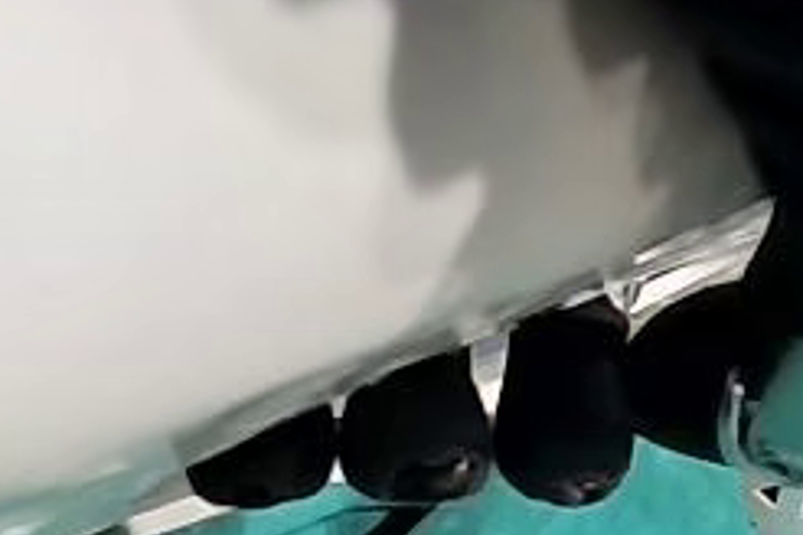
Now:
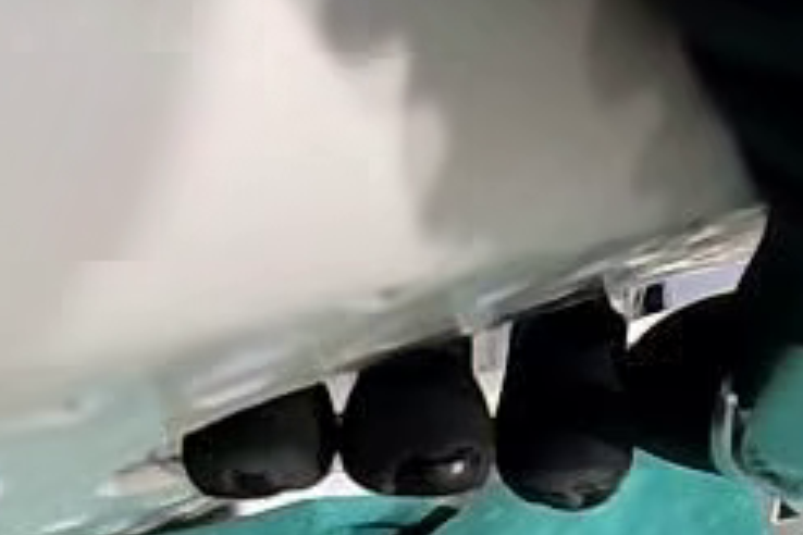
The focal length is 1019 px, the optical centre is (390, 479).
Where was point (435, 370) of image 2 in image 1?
on the gripper
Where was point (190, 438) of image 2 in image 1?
on the gripper
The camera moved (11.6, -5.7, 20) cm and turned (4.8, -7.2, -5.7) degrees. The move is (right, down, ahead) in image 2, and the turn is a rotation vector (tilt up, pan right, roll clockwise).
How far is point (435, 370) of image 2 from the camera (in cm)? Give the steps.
Same point in image 1: it moves with the camera, so can't triangulate
Depth by eye ≈ 10.5 cm
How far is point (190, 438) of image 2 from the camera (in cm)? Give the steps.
Same point in image 1: it moves with the camera, so can't triangulate
Depth by eye ≈ 10.0 cm
